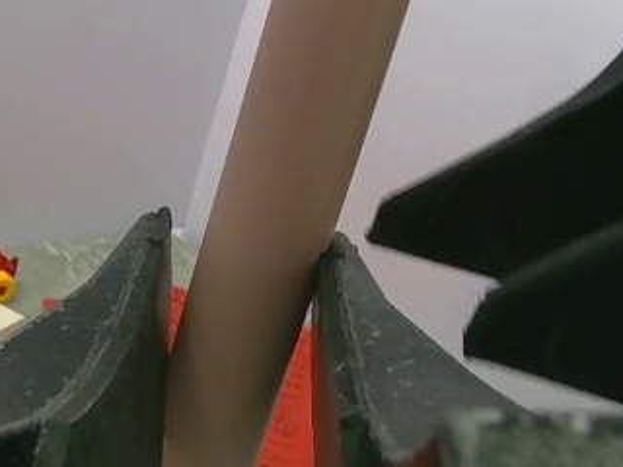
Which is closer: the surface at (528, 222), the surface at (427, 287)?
The surface at (528, 222) is closer to the camera.

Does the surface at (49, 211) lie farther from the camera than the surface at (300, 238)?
yes

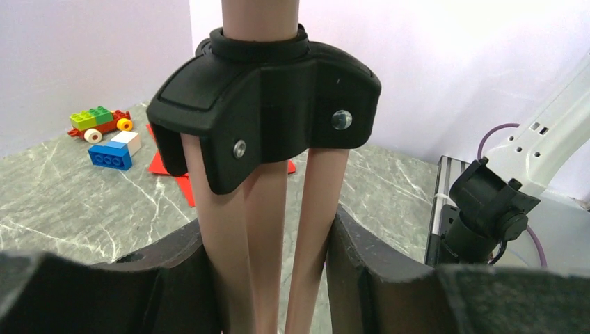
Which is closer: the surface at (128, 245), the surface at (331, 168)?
The surface at (331, 168) is closer to the camera.

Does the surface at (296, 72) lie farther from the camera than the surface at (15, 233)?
no

